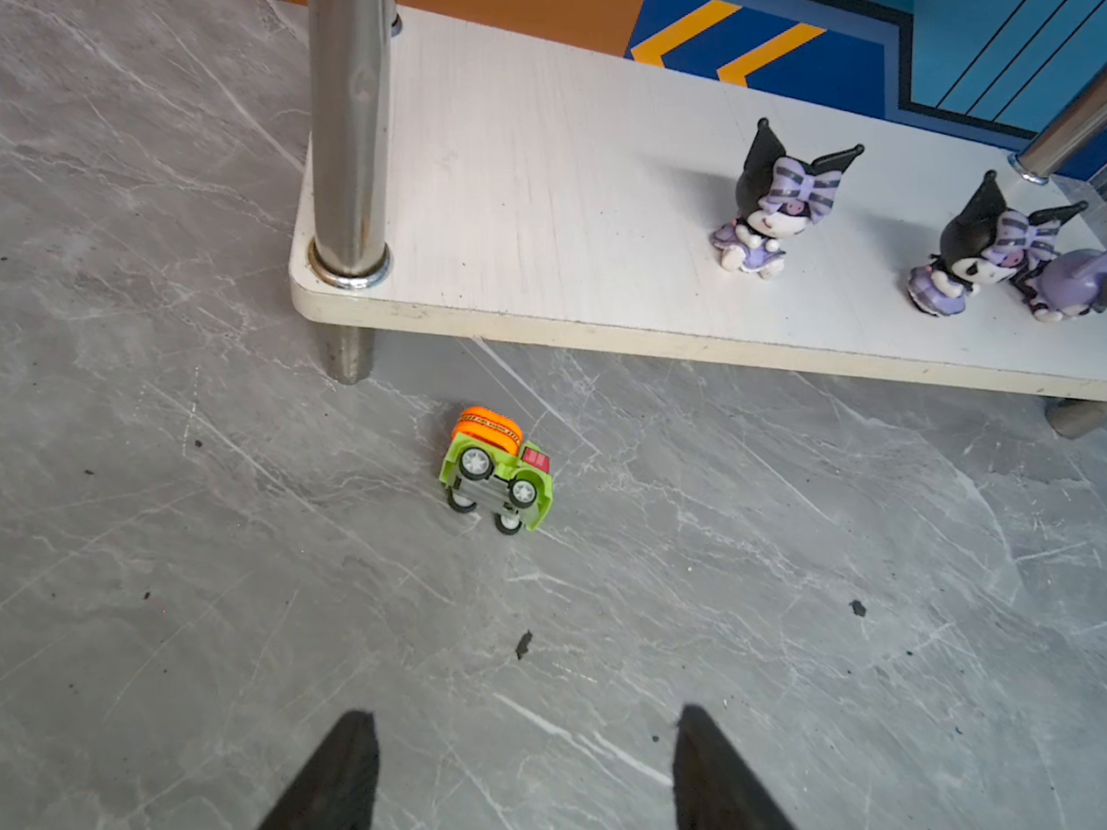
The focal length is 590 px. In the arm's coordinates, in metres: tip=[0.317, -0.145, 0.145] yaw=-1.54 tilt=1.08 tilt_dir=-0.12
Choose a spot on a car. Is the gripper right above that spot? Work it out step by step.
Car: pixel (496, 469)
Where the gripper would land: (413, 794)
Offset right in the picture: about 0.020 m
Offset up in the picture: about 0.103 m
Picture right, in the arm's axes = (cos(yaw), sin(yaw)) = (cos(-1.54), sin(-1.54)) = (0.031, -1.000)
Picture up, in the arm's axes = (-sin(yaw), cos(yaw)) = (1.000, 0.031)
Move = offset right * picture right + offset up * picture up = 0.020 * (0.031, -1.000) + 0.103 * (1.000, 0.031) = (0.104, -0.017) m
Goal = tip + move = (0.317, -0.145) + (0.104, -0.017) = (0.421, -0.162) m
Distance to move = sqrt(0.104^2 + (-0.017)^2) = 0.105 m
Lined up (within 0.02 m)? 0.105 >= 0.02, so no
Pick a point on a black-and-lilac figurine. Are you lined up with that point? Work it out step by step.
Black-and-lilac figurine: pixel (788, 191)
Where the gripper would land: (413, 794)
Offset right in the picture: about 0.120 m
Offset up in the picture: about 0.190 m
Picture right, in the arm's axes = (cos(yaw), sin(yaw)) = (cos(-1.54), sin(-1.54)) = (0.031, -1.000)
Picture up, in the arm's axes = (-sin(yaw), cos(yaw)) = (1.000, 0.031)
Move = offset right * picture right + offset up * picture up = 0.120 * (0.031, -1.000) + 0.190 * (1.000, 0.031) = (0.194, -0.114) m
Goal = tip + move = (0.317, -0.145) + (0.194, -0.114) = (0.511, -0.259) m
Distance to move = sqrt(0.194^2 + (-0.114)^2) = 0.225 m
Lined up (within 0.02 m)? 0.225 >= 0.02, so no
